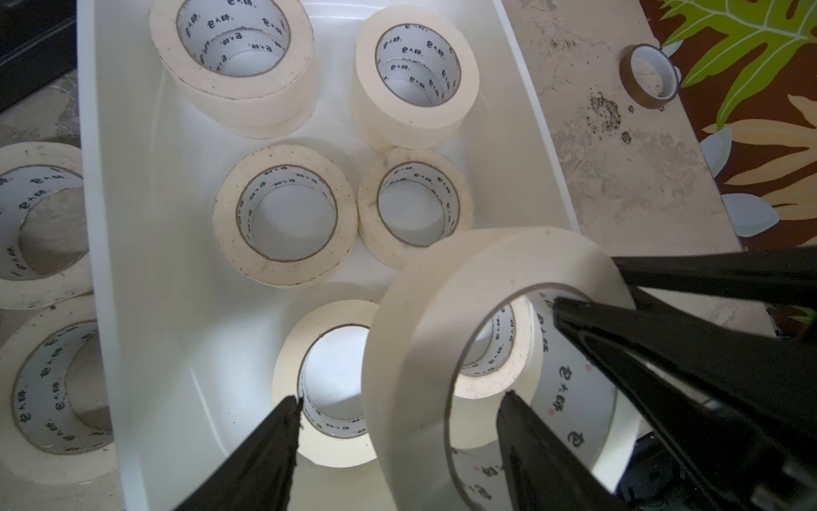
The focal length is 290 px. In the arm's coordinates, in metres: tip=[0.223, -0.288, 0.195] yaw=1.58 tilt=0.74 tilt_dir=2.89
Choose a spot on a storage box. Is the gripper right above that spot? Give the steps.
Storage box: pixel (94, 222)
Where the gripper would land: (405, 412)
Error right in the image: about -0.161 m
Error up in the image: about 0.080 m
Image right, in the arm's axes = (cos(yaw), sin(yaw)) = (cos(1.58), sin(1.58)) = (-0.009, 1.000)
Image up, in the arm's axes = (-sin(yaw), cos(yaw)) = (-1.000, -0.009)
Move = error right * image right + error up * image up = -0.161 * (-0.009, 1.000) + 0.080 * (-1.000, -0.009) = (-0.079, -0.162) m
Target = tip + move = (0.223, -0.288) + (-0.079, -0.162) = (0.144, -0.450) m
Distance to move = sqrt((-0.079)^2 + (-0.162)^2) = 0.180 m
Lined up (within 0.02 m)? 0.180 >= 0.02, so no
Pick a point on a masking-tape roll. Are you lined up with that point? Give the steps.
Masking-tape roll: pixel (464, 265)
Where the gripper would land: (405, 412)
Error right in the image: about 0.013 m
Error up in the image: about 0.043 m
Image right, in the arm's axes = (cos(yaw), sin(yaw)) = (cos(1.58), sin(1.58)) = (-0.009, 1.000)
Image up, in the arm's axes = (-sin(yaw), cos(yaw)) = (-1.000, -0.009)
Move = error right * image right + error up * image up = 0.013 * (-0.009, 1.000) + 0.043 * (-1.000, -0.009) = (-0.043, 0.013) m
Target = tip + move = (0.223, -0.288) + (-0.043, 0.013) = (0.180, -0.275) m
Distance to move = sqrt((-0.043)^2 + 0.013^2) = 0.045 m
Lined up (within 0.02 m)? 0.045 >= 0.02, so no
